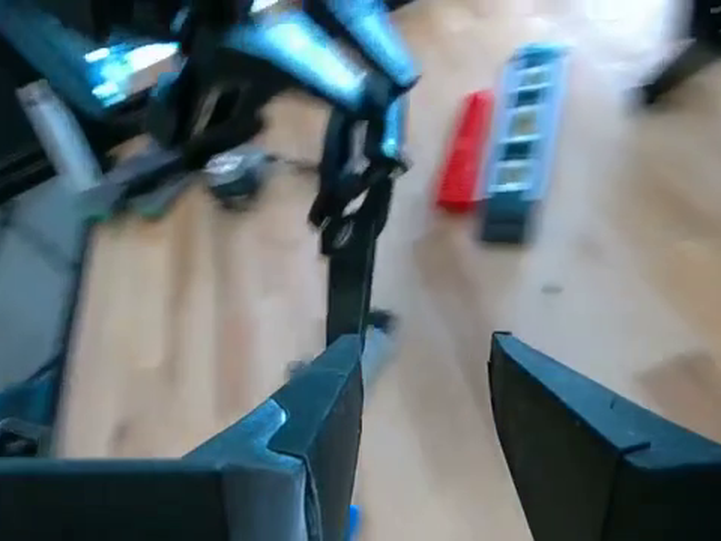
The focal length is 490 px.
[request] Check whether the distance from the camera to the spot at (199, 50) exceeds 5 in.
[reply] Yes.
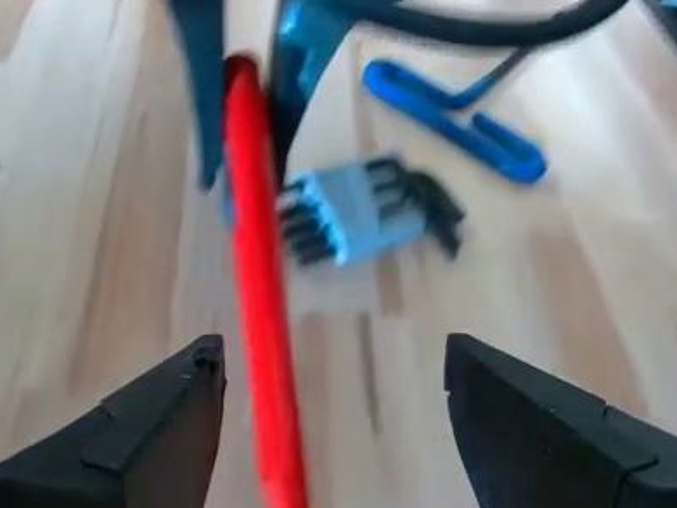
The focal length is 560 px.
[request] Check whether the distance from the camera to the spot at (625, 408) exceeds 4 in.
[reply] Yes.
